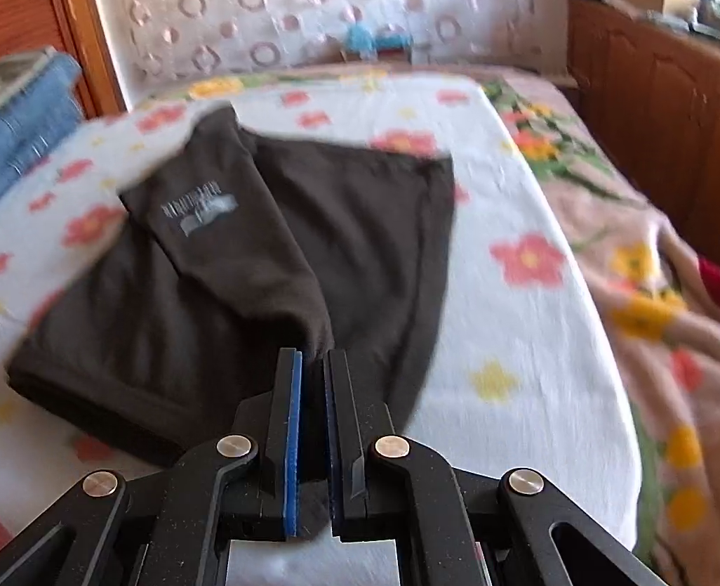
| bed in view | yes |
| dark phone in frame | no |
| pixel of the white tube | not visible |
